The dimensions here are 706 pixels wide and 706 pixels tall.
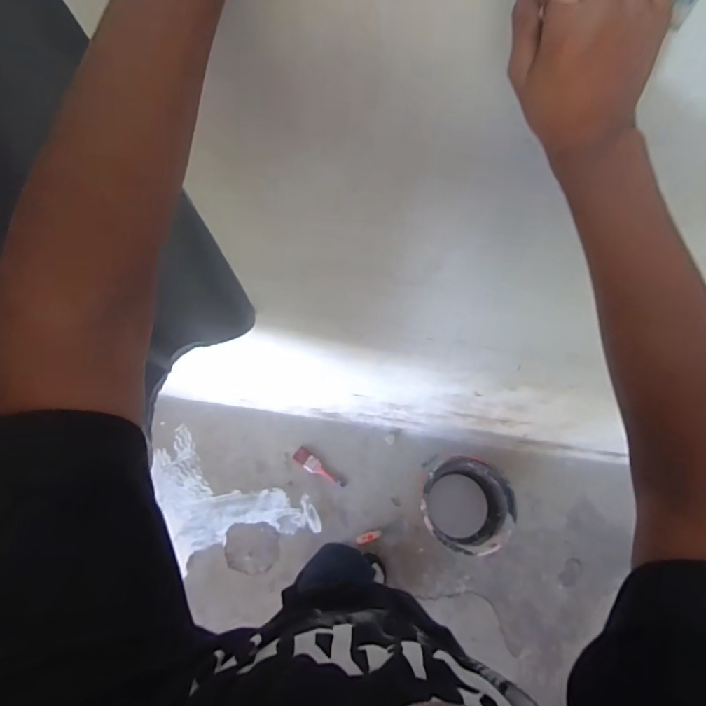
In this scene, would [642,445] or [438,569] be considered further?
[438,569]

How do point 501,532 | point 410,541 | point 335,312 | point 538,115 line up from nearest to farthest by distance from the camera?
1. point 538,115
2. point 335,312
3. point 501,532
4. point 410,541

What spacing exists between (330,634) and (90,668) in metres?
0.163

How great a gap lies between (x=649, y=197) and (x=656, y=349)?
102mm

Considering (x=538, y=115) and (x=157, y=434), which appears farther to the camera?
(x=157, y=434)

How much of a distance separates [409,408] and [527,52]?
3.674 feet

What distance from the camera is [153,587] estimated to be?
30.6cm

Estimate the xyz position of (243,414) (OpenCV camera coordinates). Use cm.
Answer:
(-37.7, 21.3, 158.6)

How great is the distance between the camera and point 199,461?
1552mm

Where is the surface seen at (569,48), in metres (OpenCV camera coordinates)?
(0.133, -0.188, 0.285)

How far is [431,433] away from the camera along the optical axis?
5.002ft

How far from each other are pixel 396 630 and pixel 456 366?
0.656m

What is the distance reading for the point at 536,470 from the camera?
1.481m

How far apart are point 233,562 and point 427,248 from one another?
1.224 meters

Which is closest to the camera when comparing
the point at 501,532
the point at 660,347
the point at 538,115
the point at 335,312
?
the point at 660,347

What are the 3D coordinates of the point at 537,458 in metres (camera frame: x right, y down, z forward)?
(0.590, 0.337, 1.475)

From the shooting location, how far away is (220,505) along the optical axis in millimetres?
1491

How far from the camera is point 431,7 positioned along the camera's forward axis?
32.7 centimetres

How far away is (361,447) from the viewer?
1542 millimetres

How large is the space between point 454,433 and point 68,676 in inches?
52.99

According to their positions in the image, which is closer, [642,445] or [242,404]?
[642,445]

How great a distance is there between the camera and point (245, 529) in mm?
1466

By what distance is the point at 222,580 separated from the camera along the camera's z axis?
4.661 feet
